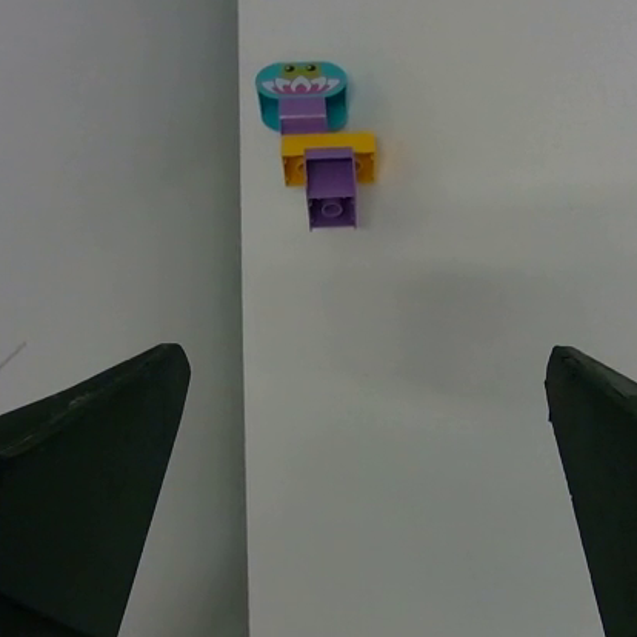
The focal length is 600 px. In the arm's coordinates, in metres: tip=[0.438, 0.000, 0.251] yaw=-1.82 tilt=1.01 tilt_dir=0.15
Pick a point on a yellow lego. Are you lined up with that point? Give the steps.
Yellow lego: pixel (360, 142)
Where the gripper would land, going straight down: (597, 320)
Error right in the image ≈ -0.146 m
Error up in the image ≈ 0.119 m
Image right, in the arm's axes = (cos(yaw), sin(yaw)) = (cos(-1.82), sin(-1.82)) = (-0.247, -0.969)
Image up, in the arm's axes = (-sin(yaw), cos(yaw)) = (0.969, -0.247)
Move = error right · image right + error up · image up = -0.146 · (-0.247, -0.969) + 0.119 · (0.969, -0.247) = (0.151, 0.112) m
New position = tip + move = (0.438, 0.000) + (0.151, 0.112) = (0.589, 0.112) m
Distance to move = √(0.151² + 0.112²) = 0.188 m
Lined up (within 0.02 m)? 0.188 ≥ 0.02, so no
